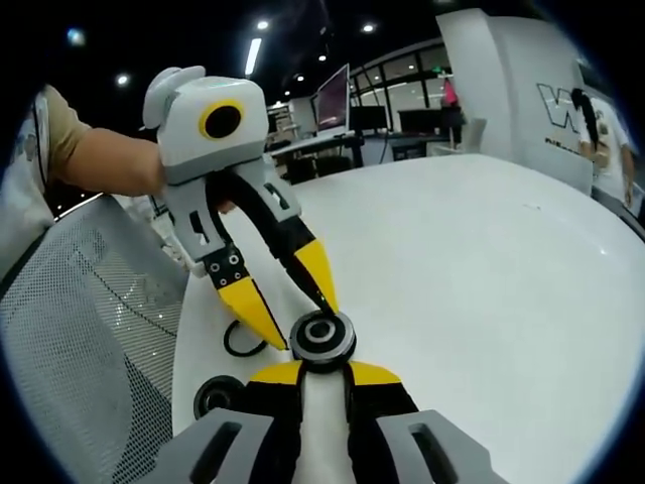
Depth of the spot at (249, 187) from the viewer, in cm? From where the picture was taken, the spot at (249, 187) is about 14.1cm away.
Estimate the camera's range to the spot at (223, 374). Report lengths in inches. The spot at (223, 374) has a depth from the camera of 5.0in.
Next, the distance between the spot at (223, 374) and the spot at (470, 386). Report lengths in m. The vector from the spot at (223, 374) to the spot at (470, 386) has a length of 0.169m.
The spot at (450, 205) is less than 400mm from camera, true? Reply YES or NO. YES
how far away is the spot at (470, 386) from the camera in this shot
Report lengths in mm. The estimated depth of the spot at (470, 386) from the camera is 89mm.
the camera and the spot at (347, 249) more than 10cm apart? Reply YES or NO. YES
